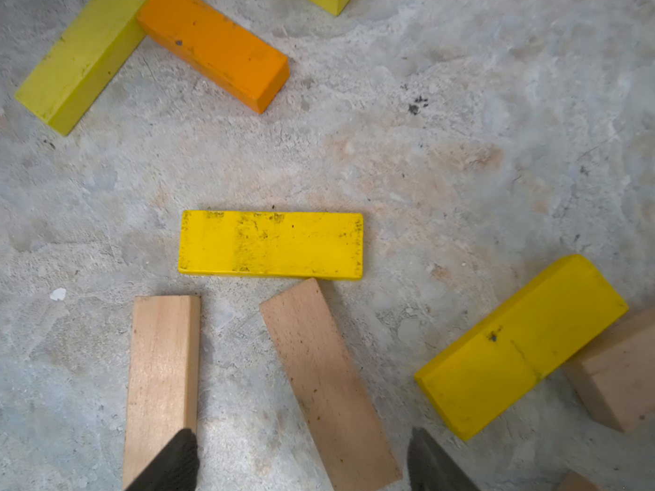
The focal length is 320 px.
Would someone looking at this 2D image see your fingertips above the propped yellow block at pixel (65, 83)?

No.

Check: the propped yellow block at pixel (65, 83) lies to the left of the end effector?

Yes

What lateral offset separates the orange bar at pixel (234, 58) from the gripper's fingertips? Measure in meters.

Best guess: 0.036 m left.

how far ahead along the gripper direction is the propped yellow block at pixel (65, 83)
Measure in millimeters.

About 138 mm, forward only.

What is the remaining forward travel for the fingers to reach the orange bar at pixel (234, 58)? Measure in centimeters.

That'd be 13.6 cm.

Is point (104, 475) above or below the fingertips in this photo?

In the photo, point (104, 475) is below the fingertips.

